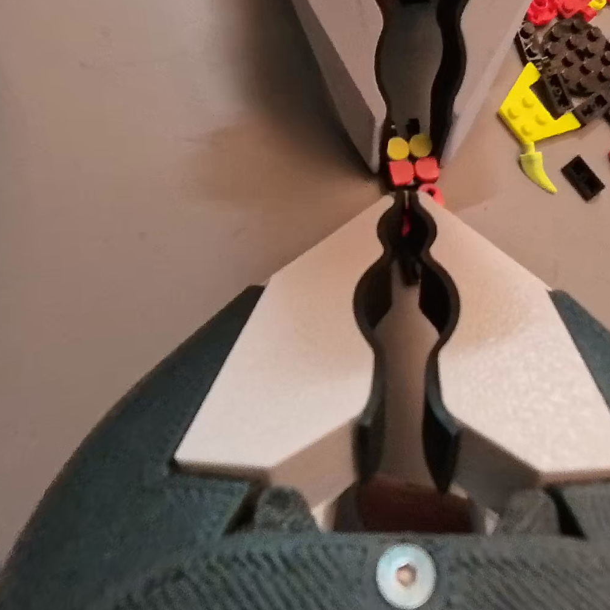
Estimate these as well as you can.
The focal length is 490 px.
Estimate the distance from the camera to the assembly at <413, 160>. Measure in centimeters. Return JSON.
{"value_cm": 15.4}
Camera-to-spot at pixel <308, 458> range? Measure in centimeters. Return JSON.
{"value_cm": 7.0}
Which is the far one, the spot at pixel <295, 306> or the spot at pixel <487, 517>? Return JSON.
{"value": "spot at pixel <487, 517>"}
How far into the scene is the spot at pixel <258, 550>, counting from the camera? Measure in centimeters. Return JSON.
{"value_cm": 5.8}
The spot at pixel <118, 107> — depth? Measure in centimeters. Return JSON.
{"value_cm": 15.8}
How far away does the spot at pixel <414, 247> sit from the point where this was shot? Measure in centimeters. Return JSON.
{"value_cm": 12.7}
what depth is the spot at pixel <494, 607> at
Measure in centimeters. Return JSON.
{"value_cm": 4.9}
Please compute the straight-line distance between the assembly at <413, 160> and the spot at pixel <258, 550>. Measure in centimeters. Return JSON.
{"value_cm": 12.8}
